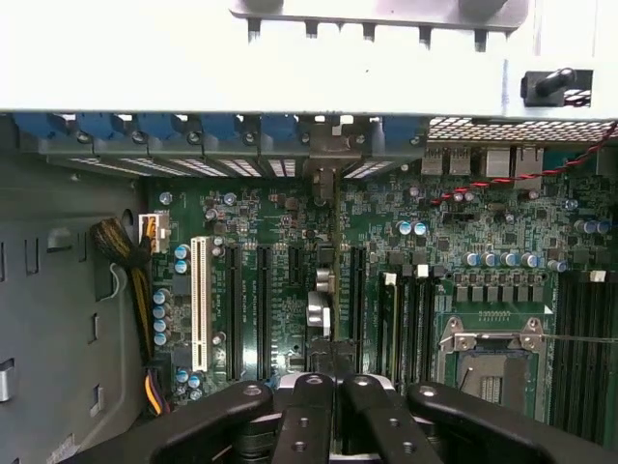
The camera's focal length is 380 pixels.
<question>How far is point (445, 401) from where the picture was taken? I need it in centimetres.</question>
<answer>around 9.7 centimetres</answer>
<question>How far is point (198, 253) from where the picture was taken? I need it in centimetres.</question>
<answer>around 23.9 centimetres</answer>
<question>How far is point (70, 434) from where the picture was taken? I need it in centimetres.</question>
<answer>around 17.4 centimetres</answer>
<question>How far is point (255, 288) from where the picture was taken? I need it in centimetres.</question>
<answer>around 25.2 centimetres</answer>
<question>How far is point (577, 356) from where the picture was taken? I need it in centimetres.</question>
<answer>around 26.1 centimetres</answer>
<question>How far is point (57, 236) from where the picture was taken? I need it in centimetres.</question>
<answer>around 16.2 centimetres</answer>
